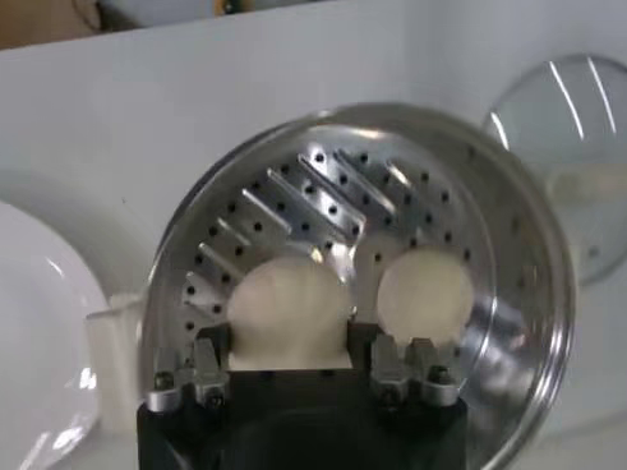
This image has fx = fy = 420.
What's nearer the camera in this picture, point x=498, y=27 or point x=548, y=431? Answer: point x=498, y=27
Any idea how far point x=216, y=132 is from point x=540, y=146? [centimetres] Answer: 39.6 centimetres
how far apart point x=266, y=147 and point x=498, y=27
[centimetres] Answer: 36.5 centimetres
